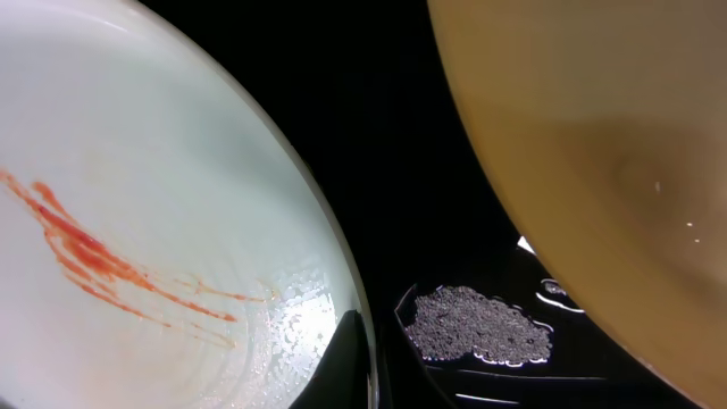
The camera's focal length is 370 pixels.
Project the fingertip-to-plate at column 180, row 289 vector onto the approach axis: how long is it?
1.4 cm

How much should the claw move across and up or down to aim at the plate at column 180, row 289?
left: 5.2 cm; up: 0.4 cm

